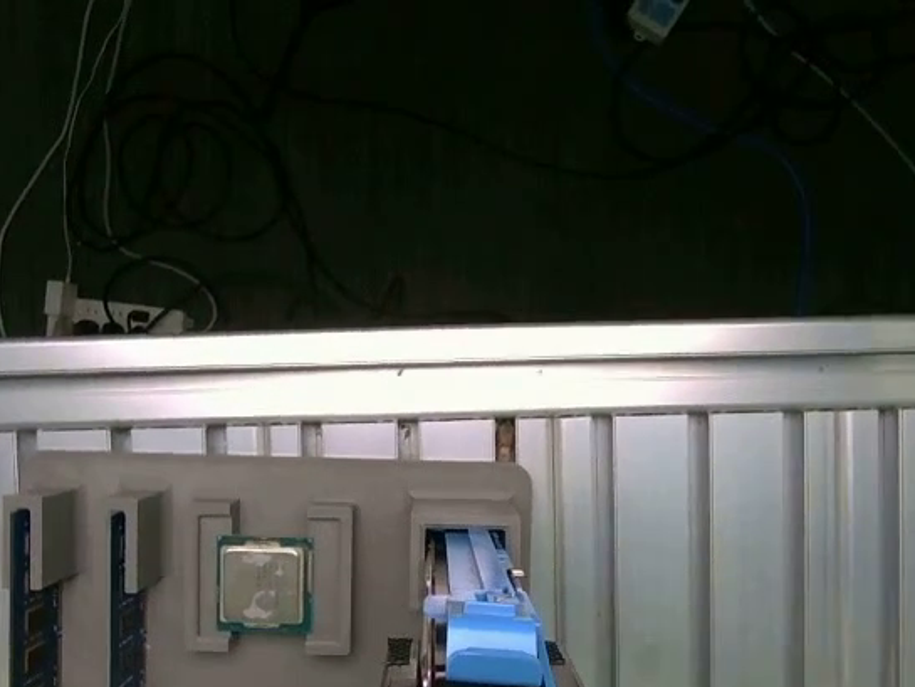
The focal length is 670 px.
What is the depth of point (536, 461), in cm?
27.5
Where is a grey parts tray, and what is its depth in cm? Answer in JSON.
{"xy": [365, 511], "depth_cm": 26.7}
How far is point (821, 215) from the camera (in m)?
1.102
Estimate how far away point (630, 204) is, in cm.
109.9
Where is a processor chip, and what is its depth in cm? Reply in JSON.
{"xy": [264, 592], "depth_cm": 25.7}
